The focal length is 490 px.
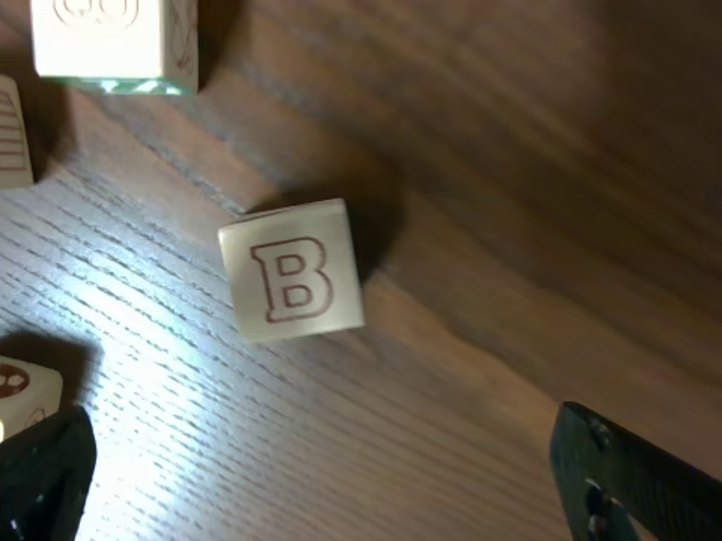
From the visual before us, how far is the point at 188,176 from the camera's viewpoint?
0.453 feet

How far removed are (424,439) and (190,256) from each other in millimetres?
95

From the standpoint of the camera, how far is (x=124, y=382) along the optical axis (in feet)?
0.492

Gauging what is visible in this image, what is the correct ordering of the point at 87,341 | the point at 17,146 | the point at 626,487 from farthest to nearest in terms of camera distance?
the point at 87,341 → the point at 17,146 → the point at 626,487

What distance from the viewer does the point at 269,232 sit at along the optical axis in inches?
4.44

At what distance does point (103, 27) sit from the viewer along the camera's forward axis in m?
0.099

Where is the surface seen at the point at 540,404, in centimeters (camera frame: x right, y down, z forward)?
(5.7, 4.3, 16.1)

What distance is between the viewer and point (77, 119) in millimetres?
132

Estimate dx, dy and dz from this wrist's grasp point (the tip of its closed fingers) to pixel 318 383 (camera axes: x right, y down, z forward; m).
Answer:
(-0.004, 0.002, 0.060)

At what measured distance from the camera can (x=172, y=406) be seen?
0.502 ft

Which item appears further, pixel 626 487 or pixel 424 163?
pixel 424 163

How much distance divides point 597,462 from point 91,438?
0.093 meters

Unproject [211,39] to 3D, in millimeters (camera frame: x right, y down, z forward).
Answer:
(-41, -64, 131)

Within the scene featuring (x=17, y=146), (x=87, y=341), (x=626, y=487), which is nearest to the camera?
(x=626, y=487)

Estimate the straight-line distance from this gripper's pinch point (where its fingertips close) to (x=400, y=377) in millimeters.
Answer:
65

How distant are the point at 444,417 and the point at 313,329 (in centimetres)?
6.5

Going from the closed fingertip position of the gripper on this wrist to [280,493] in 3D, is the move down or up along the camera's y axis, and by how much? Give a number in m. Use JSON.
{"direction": "down", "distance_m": 0.041}

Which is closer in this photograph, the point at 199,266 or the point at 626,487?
the point at 626,487

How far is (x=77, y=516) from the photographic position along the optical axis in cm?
8.7

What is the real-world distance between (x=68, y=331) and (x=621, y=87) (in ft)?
0.586

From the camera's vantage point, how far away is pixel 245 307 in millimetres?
116

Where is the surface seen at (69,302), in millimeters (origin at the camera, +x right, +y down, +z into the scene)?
(-91, 10, 143)

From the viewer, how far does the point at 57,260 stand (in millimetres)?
140

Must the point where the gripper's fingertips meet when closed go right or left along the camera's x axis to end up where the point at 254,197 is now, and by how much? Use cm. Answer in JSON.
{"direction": "left", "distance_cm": 2.1}

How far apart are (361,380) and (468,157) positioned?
7.5 centimetres

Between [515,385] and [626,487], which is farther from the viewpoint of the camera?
[515,385]

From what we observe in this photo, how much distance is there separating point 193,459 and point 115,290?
0.061 metres
